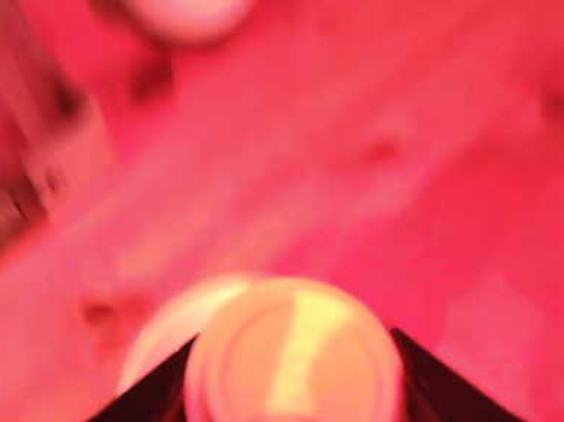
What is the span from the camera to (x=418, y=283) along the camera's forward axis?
311 millimetres

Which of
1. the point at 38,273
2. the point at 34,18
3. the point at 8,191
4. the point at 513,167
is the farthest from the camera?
the point at 34,18

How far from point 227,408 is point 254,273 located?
217mm

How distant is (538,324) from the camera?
0.993 ft

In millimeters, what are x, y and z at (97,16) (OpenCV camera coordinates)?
(-109, -115, 390)

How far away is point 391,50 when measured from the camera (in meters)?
0.39

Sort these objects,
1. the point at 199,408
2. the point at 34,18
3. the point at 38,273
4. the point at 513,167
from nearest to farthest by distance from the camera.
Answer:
the point at 199,408, the point at 38,273, the point at 513,167, the point at 34,18

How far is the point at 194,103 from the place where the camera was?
360 mm

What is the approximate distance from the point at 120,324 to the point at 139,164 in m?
0.09

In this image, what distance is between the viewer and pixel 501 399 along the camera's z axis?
285 millimetres

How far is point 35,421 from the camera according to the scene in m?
0.27

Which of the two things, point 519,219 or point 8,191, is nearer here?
point 8,191

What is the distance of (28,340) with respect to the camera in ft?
0.95

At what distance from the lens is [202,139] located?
1.142 ft

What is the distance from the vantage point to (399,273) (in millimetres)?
313

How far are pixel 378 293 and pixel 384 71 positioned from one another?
13.7 cm

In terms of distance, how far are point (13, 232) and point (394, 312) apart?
0.17 metres

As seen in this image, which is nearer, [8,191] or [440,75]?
[8,191]

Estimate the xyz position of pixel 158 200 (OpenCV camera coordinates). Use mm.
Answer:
(-61, -5, 329)

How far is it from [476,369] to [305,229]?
9.9 centimetres

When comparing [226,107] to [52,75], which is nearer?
[52,75]

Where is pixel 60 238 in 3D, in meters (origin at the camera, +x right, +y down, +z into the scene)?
(-0.106, 0.013, 0.316)

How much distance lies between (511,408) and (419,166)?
0.408 feet
